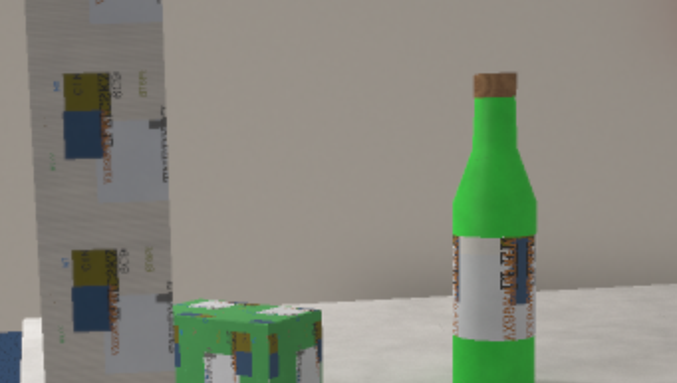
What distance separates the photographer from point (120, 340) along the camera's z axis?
48.8 cm

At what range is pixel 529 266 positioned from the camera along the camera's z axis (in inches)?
35.26

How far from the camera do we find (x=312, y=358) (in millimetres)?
829

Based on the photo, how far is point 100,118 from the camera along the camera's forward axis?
1.578 ft

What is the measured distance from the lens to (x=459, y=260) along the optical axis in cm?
90.1

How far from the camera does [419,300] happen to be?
132.8 centimetres

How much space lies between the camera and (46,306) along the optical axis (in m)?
0.482

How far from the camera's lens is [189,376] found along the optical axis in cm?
82.1
